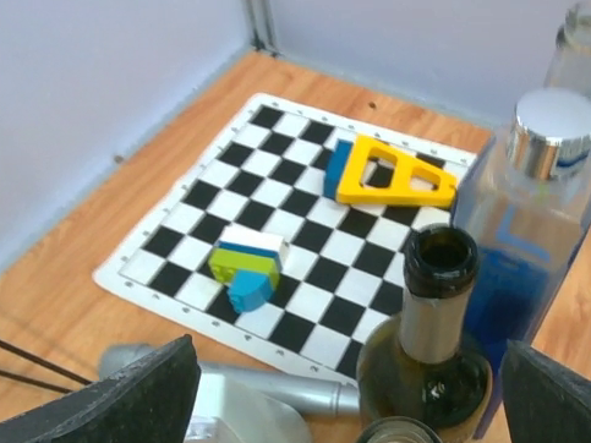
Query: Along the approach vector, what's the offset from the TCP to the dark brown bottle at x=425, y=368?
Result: Roughly 4.9 centimeters
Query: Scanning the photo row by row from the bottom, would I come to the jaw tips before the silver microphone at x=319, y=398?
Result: No
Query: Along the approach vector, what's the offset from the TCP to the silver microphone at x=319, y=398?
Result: Roughly 12.9 centimeters
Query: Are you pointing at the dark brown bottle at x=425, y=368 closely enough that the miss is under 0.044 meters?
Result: No
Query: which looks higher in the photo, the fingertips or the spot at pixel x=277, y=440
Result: The fingertips
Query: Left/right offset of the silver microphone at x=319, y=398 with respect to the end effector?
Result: Left: 2.8 centimeters
